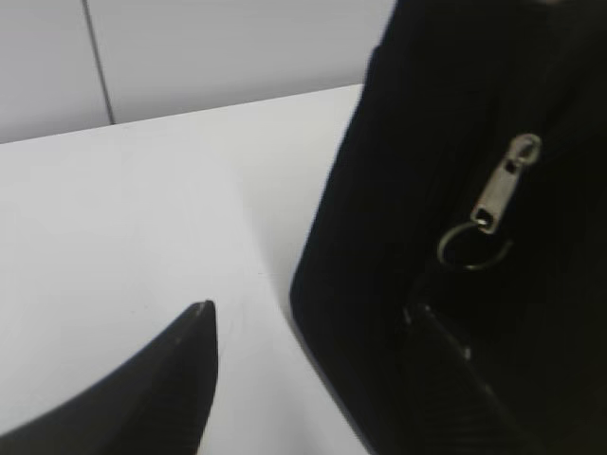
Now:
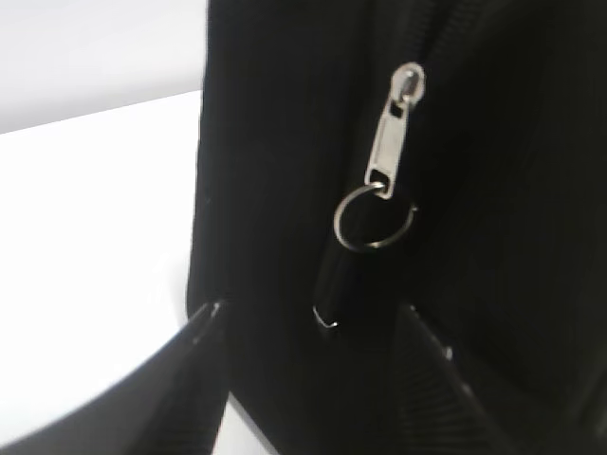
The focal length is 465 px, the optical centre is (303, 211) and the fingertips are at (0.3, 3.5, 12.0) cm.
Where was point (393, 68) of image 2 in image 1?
[514, 135]
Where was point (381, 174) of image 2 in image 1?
[487, 214]
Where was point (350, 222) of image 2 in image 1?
[451, 248]
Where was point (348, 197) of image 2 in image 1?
[454, 229]
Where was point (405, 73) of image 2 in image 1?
[524, 141]
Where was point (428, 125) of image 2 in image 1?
[533, 184]
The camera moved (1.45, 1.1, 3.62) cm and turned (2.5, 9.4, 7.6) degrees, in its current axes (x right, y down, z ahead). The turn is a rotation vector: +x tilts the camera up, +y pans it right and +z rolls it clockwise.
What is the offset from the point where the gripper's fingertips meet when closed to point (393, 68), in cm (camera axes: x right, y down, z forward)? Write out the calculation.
In image 1: (514, 135)
Lens distortion: small
With the camera's turn undone = (514, 135) rotated by (-2.5, -9.4, -7.6) degrees = (417, 139)
Shift in y = 139 - 68 = 71 px
Pixels from centre = 139 - 211 = -72 px
Depth = (focal length * move down - pixels from centre * move ahead) / shift = (465 * 1.1 - (-72) * 3.62) / 71 = (511.5 - (-260.64)) / 71 = 772.14 / 71 = 10.9 cm
Right of the camera = (x - centre x) * depth / focal length = (393 - 303) * 10.9 / 465 = 2.1 cm
Down from the camera = (y - centre y) * depth / focal length = (68 - 211) * 10.9 / 465 = -3.4 cm
Offset = (right, down, depth) - fingertips = (2.1, -3.4, 10.9) - (0.3, 3.5, 12.0) = (1.8, -6.9, -1.1) cm
Between the fingers? no
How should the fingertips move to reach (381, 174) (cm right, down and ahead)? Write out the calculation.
In image 1: (487, 214)
Lens distortion: small
With the camera's turn undone = (487, 214) rotated by (-2.5, -9.4, -7.6) degrees = (404, 215)
Shift in y = 215 - 174 = 41 px
Pixels from centre = 215 - 211 = 4 px
Depth = (focal length * move down - pixels from centre * move ahead) / shift = (465 * 1.1 - 4 * 3.62) / 41 = (511.5 - 14.48) / 41 = 497.02 / 41 = 12.1 cm
Right of the camera = (x - centre x) * depth / focal length = (381 - 303) * 12.1 / 465 = 2.0 cm
Down from the camera = (y - centre y) * depth / focal length = (174 - 211) * 12.1 / 465 = -1.0 cm
Offset = (right, down, depth) - fingertips = (2.0, -1.0, 12.1) - (0.3, 3.5, 12.0) = (1.7, -4.5, 0.1) cm
Between the fingers? no
